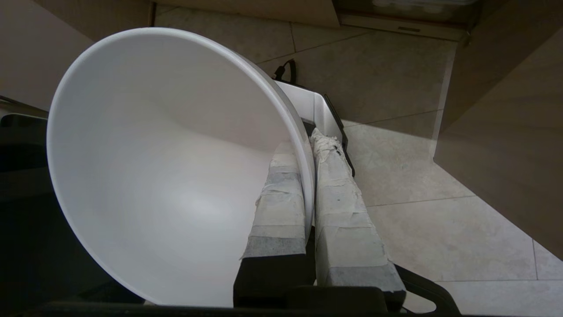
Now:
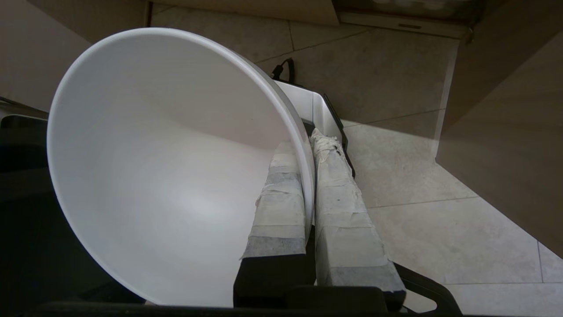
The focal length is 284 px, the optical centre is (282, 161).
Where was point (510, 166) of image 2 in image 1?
[504, 165]
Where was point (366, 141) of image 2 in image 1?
[366, 140]
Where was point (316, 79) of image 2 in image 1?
[317, 80]
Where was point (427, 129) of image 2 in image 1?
[425, 129]
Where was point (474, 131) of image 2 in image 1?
[470, 132]
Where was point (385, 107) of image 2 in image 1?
[384, 108]
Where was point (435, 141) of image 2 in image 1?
[433, 141]
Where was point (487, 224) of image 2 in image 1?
[483, 223]
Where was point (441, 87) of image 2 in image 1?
[439, 88]
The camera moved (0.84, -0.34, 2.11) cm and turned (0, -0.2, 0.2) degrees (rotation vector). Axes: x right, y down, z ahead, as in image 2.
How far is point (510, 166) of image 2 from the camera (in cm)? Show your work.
Match in image 1: (504, 165)
Lens distortion: small
Without the rotation = (504, 165) rotated by (0, 0.2, -0.2) degrees = (506, 164)
Disparity in x = 506 - 510 = -4 px, too small to triangulate
Estimated depth ≈ 48.6 cm
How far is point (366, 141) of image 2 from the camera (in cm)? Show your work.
Match in image 1: (366, 140)
Lens distortion: small
Without the rotation = (366, 140) rotated by (0, 0.2, -0.2) degrees = (367, 140)
Disparity in x = 367 - 366 = 1 px, too small to triangulate
Estimated depth ≈ 112.0 cm
